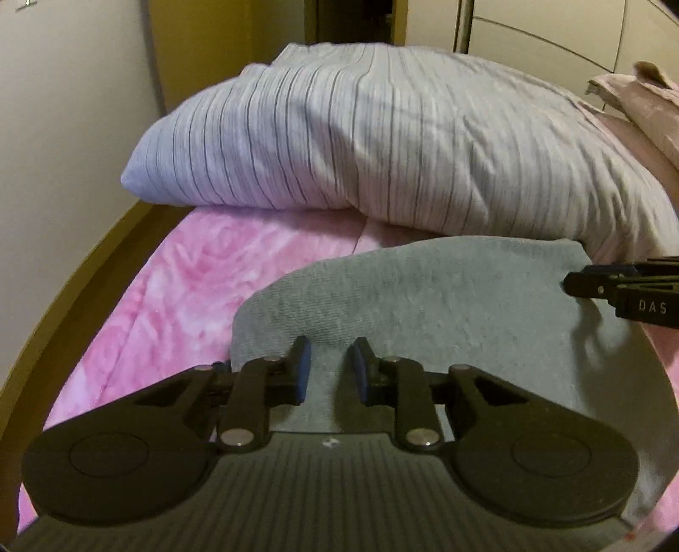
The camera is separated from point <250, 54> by 132.0 cm.
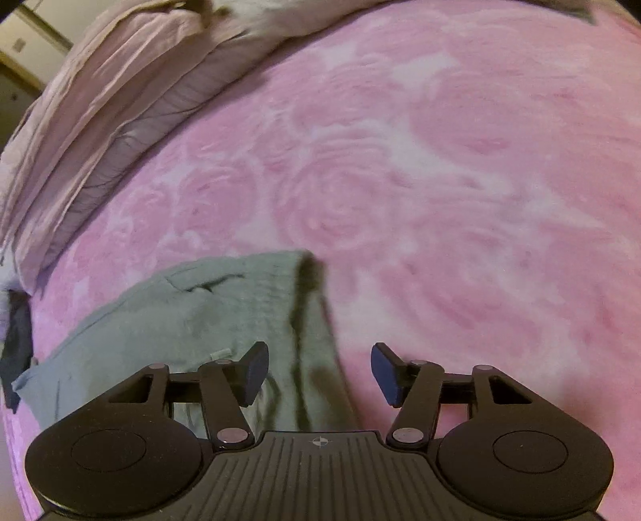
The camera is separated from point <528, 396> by 6.1 cm.
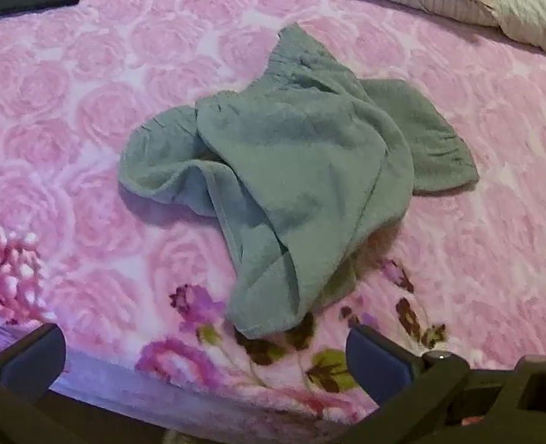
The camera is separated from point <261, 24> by 77.2 cm.
